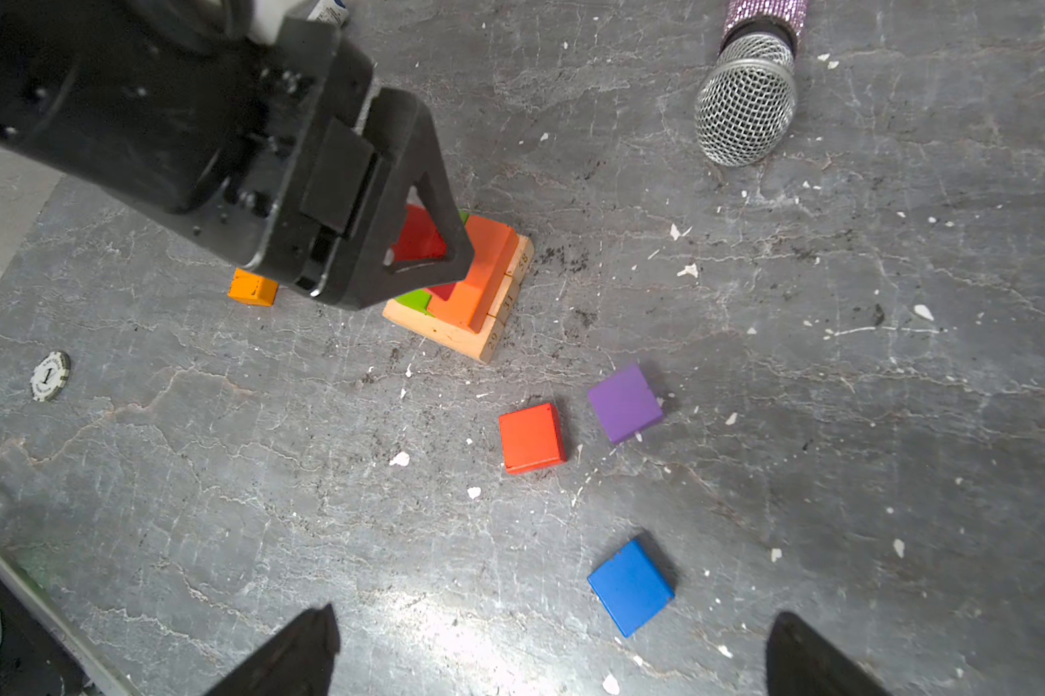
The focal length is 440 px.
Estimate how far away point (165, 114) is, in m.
0.109
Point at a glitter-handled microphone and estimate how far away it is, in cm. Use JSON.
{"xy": [747, 100], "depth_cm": 21.5}
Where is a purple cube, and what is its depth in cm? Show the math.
Location: (624, 400)
Edge pixels: (610, 377), (639, 430)
Apparent size = √((639 − 610)² + (430 − 377)²) = 60 px
Physical size ≈ 3.0 cm
Depth = focal length × physical size ÷ apparent size = 440 × 3.0 ÷ 60 = 22.0 cm
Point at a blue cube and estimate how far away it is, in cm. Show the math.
Location: (632, 589)
Edge pixels: (604, 606), (657, 570)
Apparent size = √((657 − 604)² + (606 − 570)²) = 64 px
Physical size ≈ 2.9 cm
Depth = focal length × physical size ÷ apparent size = 440 × 2.9 ÷ 64 = 19.9 cm
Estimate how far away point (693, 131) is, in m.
0.269
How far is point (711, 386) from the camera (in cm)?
23.2
